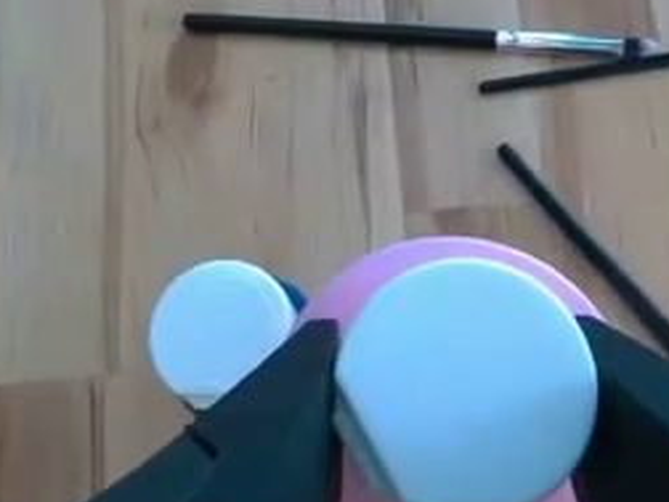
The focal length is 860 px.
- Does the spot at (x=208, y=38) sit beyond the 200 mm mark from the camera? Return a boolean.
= true
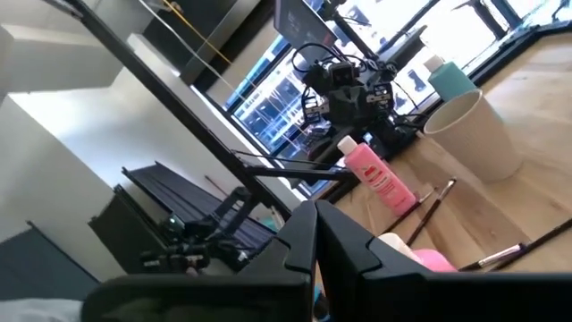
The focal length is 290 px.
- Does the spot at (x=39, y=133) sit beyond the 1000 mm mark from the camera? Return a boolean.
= true
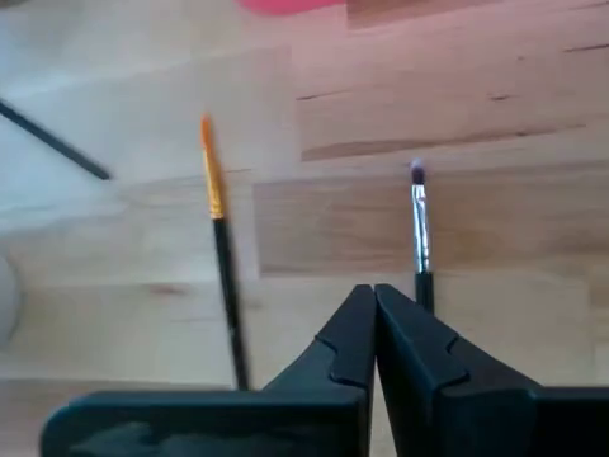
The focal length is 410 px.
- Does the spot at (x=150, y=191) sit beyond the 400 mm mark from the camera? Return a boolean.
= false
